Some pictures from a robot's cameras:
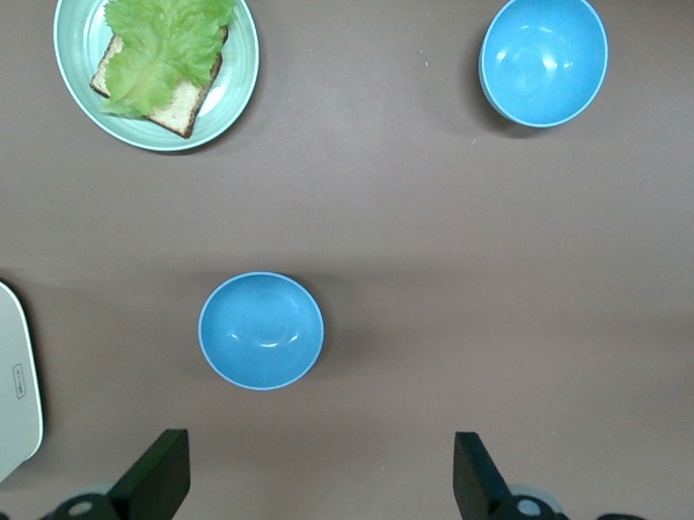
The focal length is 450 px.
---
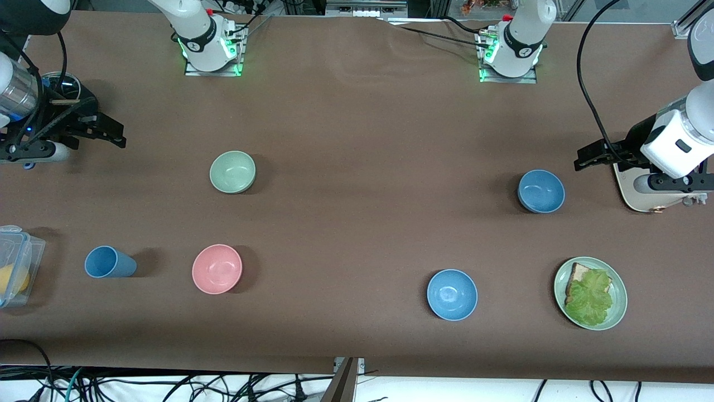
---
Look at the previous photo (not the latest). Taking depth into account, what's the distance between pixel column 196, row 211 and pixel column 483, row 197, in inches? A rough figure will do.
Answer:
About 13 in.
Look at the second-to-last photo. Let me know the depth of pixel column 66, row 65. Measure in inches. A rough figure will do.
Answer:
Roughly 18 in from the viewpoint.
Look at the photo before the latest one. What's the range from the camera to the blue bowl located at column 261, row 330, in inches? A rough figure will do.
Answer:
Maybe 21 in.
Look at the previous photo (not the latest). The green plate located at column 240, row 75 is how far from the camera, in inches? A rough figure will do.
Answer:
It's about 19 in away.
